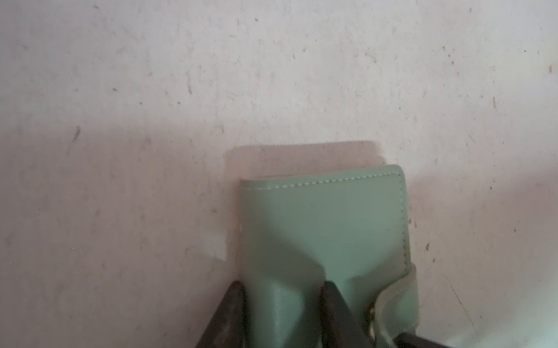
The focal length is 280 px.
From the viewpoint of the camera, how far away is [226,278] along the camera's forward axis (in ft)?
0.331

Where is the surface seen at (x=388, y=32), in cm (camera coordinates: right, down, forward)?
(5.5, -6.7, 13.2)

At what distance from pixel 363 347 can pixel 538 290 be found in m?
0.238

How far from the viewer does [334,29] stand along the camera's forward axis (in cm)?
11.5

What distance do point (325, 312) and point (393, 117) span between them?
92mm

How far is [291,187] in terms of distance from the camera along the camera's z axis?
0.092 metres

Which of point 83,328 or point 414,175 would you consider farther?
point 414,175

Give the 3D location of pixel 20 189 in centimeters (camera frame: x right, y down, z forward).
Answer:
(-6.6, 0.3, 7.2)

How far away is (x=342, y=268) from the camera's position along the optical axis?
4.06 inches

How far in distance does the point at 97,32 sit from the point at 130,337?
8.4 centimetres

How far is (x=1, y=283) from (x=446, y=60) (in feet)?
0.681

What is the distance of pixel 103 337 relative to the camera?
0.084 meters

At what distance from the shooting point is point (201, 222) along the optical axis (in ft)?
0.312

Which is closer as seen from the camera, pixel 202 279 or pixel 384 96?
pixel 202 279

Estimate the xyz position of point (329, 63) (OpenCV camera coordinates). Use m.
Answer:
(0.022, -0.045, 0.115)

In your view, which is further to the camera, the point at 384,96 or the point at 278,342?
the point at 384,96

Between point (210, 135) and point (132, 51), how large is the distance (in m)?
0.033

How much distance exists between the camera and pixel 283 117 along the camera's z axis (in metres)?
0.106

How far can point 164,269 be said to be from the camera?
9.1 centimetres

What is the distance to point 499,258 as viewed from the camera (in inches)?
7.51

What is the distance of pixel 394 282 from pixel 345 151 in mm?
53

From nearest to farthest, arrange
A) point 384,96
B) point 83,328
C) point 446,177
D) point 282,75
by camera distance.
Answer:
1. point 83,328
2. point 282,75
3. point 384,96
4. point 446,177

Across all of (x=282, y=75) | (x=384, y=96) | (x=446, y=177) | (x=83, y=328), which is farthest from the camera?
(x=446, y=177)
